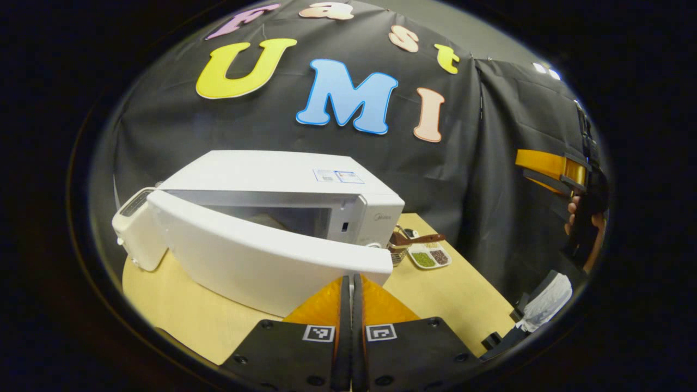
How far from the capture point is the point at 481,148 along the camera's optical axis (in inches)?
28.36

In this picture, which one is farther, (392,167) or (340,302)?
(392,167)

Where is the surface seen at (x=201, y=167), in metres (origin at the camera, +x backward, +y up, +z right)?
(-0.267, 0.078, -0.315)

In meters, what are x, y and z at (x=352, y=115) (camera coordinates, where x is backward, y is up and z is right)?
(-0.587, 0.358, 0.012)

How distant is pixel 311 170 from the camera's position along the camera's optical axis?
0.351 meters

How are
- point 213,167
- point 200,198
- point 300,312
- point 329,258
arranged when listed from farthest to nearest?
point 213,167, point 200,198, point 329,258, point 300,312

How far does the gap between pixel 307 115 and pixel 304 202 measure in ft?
1.433

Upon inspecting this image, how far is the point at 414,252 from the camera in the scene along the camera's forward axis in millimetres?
552

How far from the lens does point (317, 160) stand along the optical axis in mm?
435

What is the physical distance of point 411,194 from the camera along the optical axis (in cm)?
82.4

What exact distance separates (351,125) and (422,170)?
42.2cm

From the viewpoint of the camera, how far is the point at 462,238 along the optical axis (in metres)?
0.885

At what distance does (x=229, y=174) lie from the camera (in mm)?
258

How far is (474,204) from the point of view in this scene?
31.19 inches

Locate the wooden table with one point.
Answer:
[179, 316]

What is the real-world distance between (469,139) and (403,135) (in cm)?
44.2

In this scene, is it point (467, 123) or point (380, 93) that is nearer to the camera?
point (380, 93)

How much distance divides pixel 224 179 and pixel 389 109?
2.146 ft
